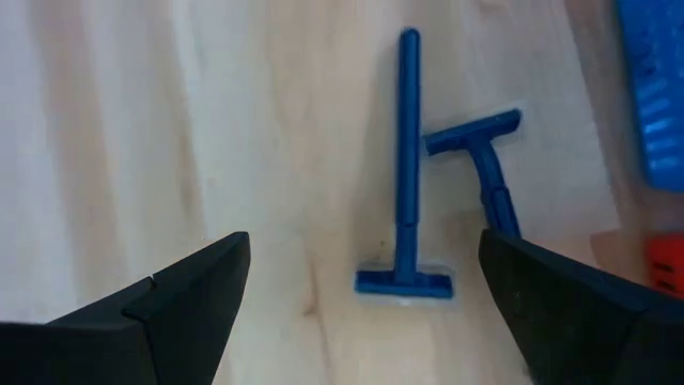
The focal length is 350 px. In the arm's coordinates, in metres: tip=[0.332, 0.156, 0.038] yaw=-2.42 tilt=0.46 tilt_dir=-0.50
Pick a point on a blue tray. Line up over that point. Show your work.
Blue tray: pixel (652, 17)
Where the gripper would land: (382, 241)
Gap right in the image: about 0.098 m
Gap up in the image: about 0.083 m
Image right, in the arm's axes = (cos(yaw), sin(yaw)) = (cos(-2.42), sin(-2.42)) = (-0.751, -0.661)
Image up, in the arm's axes = (-sin(yaw), cos(yaw)) = (0.661, -0.751)
Move = gap right * image right + gap up * image up = 0.098 * (-0.751, -0.661) + 0.083 * (0.661, -0.751) = (-0.019, -0.127) m
Target = tip + move = (0.332, 0.156) + (-0.019, -0.127) = (0.313, 0.029) m
Length of the move = sqrt((-0.019)^2 + (-0.127)^2) = 0.128 m
Lined up before moving (within 0.02 m)? 0.128 >= 0.02, so no
